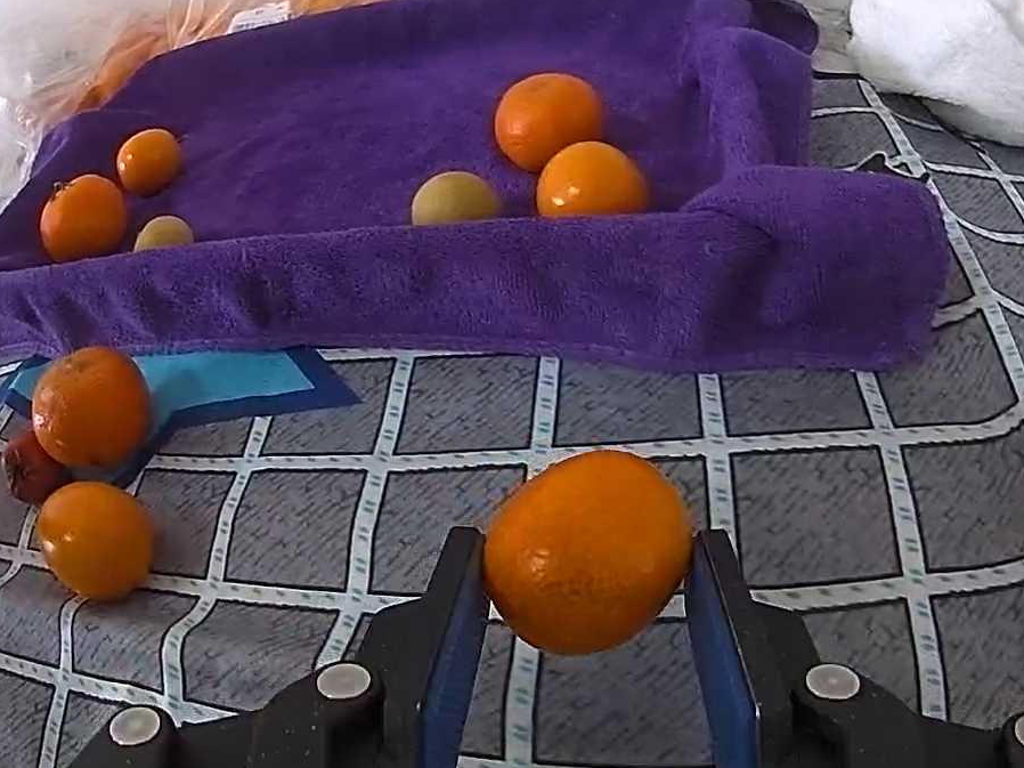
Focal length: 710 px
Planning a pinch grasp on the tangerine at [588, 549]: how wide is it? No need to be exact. I'd estimate 0.03 meters.
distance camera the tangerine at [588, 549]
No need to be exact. Somewhere near 0.10 meters.
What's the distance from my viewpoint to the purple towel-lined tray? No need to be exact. It's about 0.30 meters away.
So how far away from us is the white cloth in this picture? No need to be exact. The camera is 0.22 meters from the white cloth.
